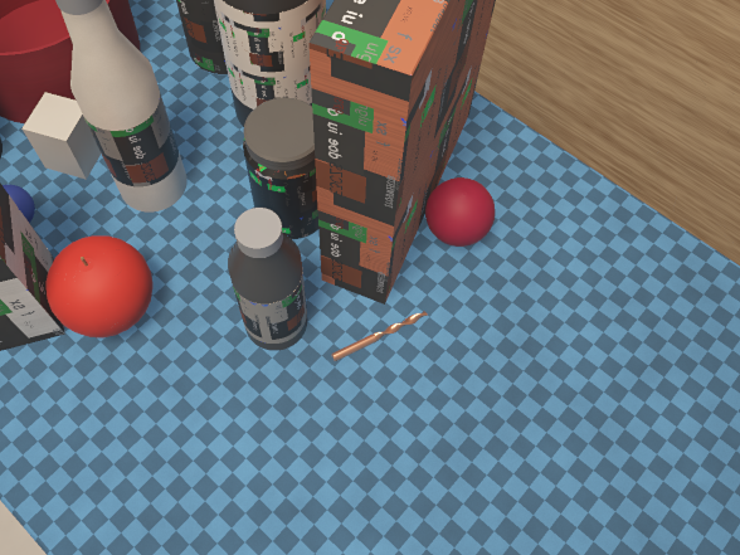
1. Estimate how far from the lens the box seen at (402, 73) is. Round it. Reply in plain English.
Judging by eye, the box seen at (402, 73) is 38 cm from the camera.
2. What depth would a depth sensor at the camera report for the surface at (384, 456)? Round it. Reply in plain English.
Seen from the camera, the surface at (384, 456) lies at a depth of 57 cm.
3. Work out which of the bottle seen at (117, 95) and the block seen at (62, 136) is closer to the camera. Reply in plain English.
From the camera's viewpoint, the closer of the bottle seen at (117, 95) and the block seen at (62, 136) is the bottle.
4. how far apart the bottle seen at (117, 95) and the block seen at (62, 136)
Round it. Reply in plain English.
The 3D distance between the bottle seen at (117, 95) and the block seen at (62, 136) comes to 12 cm.
5. What's the camera depth reading for the surface at (209, 23)? Round it. Reply in plain English.
The surface at (209, 23) sits 66 cm from the camera.
6. What distance is the surface at (161, 295) from the camera at? Round it. Reply in plain English.
The surface at (161, 295) sits 62 cm from the camera.
